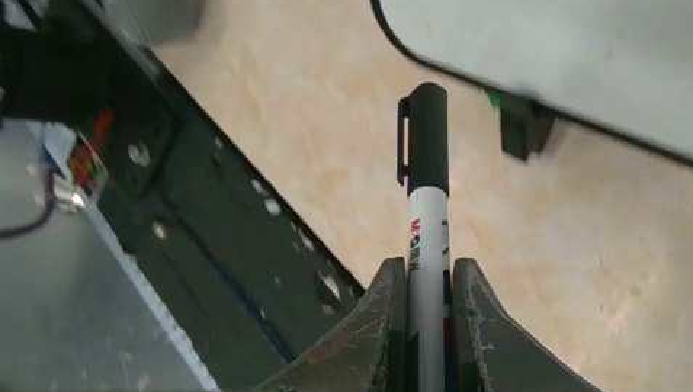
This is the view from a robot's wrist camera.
pixel x=7, y=158 vs pixel x=236, y=5 farther	pixel x=7, y=158
pixel x=214, y=347 depth (from camera)	404 millimeters
estimated 3D distance, pixel x=561, y=314 to pixel x=208, y=93	268 millimeters
pixel x=214, y=347 to pixel x=103, y=384 straight line	130 millimeters
